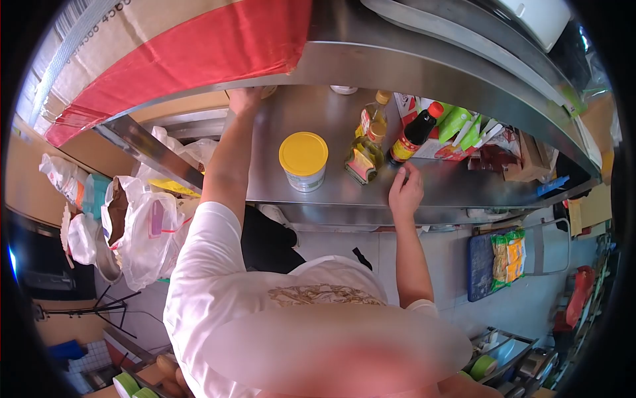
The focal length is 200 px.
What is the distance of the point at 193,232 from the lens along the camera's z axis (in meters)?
0.261

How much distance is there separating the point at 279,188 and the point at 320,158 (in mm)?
283

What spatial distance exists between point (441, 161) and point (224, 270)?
66.2 centimetres

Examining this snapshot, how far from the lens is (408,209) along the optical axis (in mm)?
463

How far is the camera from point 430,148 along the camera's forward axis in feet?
1.619

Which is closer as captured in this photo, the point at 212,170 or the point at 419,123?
the point at 212,170

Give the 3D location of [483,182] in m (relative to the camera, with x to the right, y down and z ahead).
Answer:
(0.672, -0.044, 0.621)

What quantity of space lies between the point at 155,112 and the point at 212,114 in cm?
36.9

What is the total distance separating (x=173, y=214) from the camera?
20.91 inches

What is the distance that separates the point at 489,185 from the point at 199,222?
95.9 cm

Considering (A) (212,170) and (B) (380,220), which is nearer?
(A) (212,170)

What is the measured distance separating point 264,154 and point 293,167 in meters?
0.293

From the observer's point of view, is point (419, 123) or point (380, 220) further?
point (380, 220)

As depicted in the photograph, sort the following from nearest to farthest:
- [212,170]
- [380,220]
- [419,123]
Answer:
1. [212,170]
2. [419,123]
3. [380,220]

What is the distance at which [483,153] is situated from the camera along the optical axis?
0.463 m

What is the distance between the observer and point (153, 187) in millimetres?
631

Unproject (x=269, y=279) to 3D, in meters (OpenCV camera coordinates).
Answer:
(-0.097, 0.177, 0.384)

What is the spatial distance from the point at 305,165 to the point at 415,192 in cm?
27.0

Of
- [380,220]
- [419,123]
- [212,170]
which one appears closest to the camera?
[212,170]

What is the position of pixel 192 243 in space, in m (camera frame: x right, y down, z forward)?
(-0.179, 0.071, 0.245)

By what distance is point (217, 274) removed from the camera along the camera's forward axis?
22.5 centimetres

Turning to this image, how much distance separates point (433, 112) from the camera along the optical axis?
13.18 inches

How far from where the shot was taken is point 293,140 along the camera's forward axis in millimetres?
418
